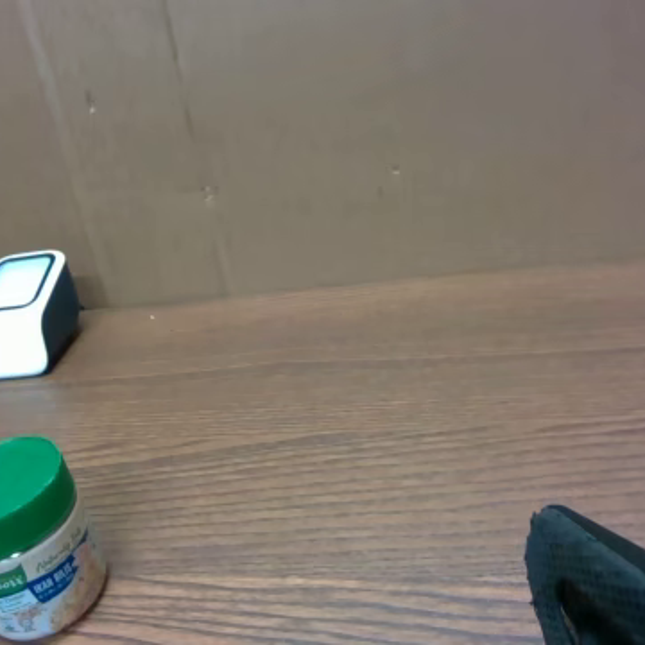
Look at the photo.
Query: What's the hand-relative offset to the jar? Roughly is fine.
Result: Left 11 centimeters, down 15 centimeters, forward 13 centimeters
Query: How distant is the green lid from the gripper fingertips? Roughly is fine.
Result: 22 centimeters
